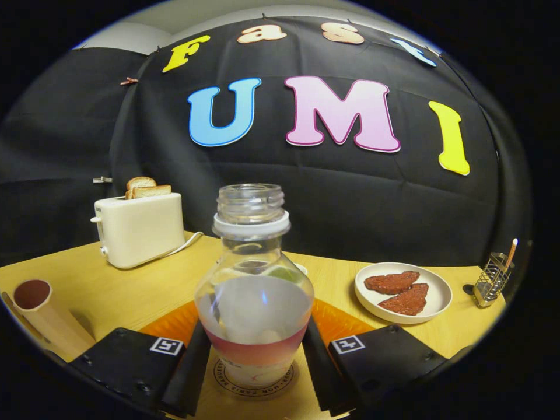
which is nearer, the orange mat at column 171, row 325 or the cream toaster at column 140, row 229 Answer: Looks like the orange mat.
Tell me how much more distant the spot at pixel column 171, row 195 is than the wooden table at column 142, row 291. Report lengths in inches. Answer: Around 6.7 inches, I think.
Estimate the distance from the camera to the spot at pixel column 239, row 209. Report lengths in inches. Answer: It's 3.0 inches away.
